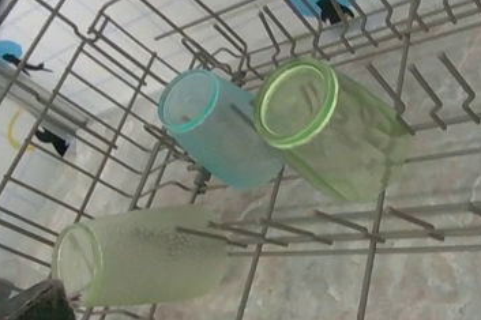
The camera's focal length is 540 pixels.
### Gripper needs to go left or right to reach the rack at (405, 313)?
right

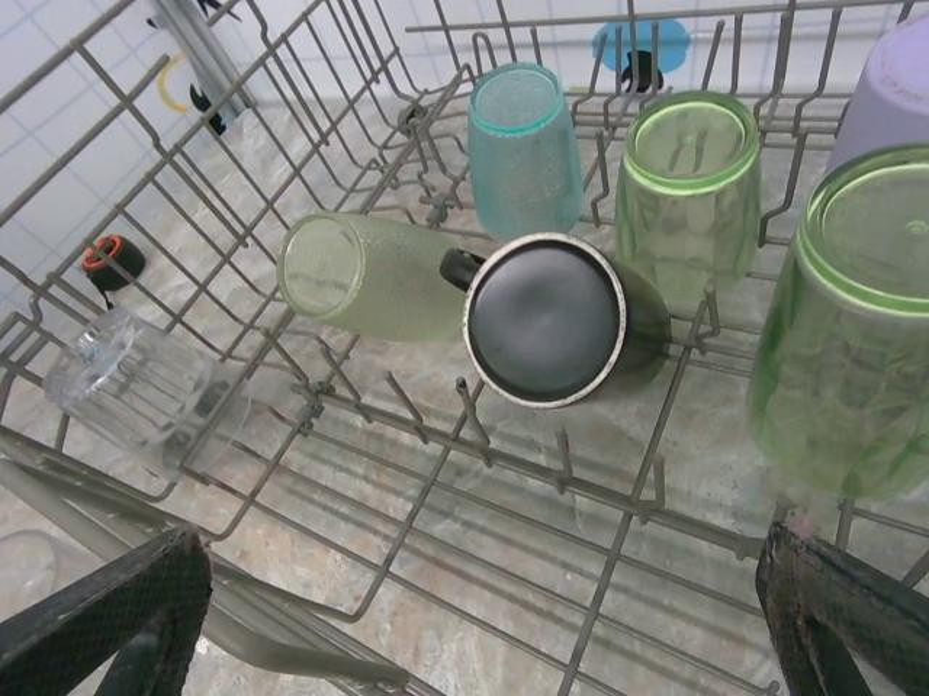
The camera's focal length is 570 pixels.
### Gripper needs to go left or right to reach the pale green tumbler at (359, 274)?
left

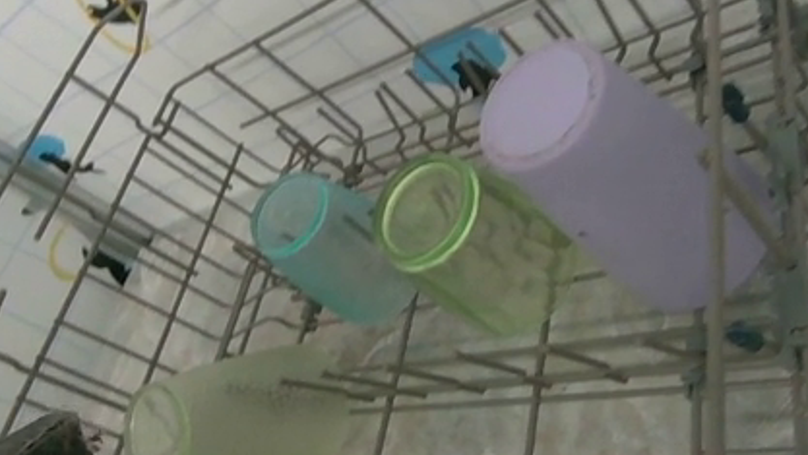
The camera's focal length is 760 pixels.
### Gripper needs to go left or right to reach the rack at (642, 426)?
right

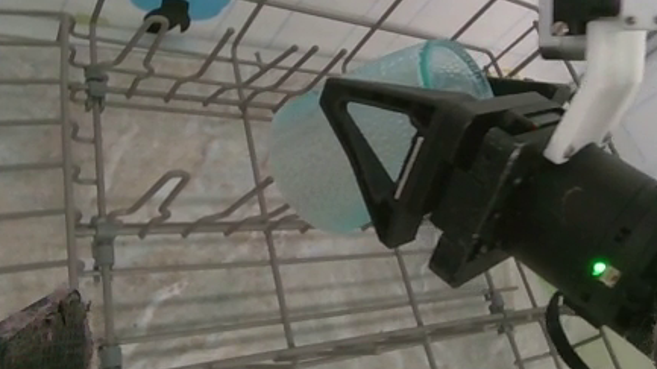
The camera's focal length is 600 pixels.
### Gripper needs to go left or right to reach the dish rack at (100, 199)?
left

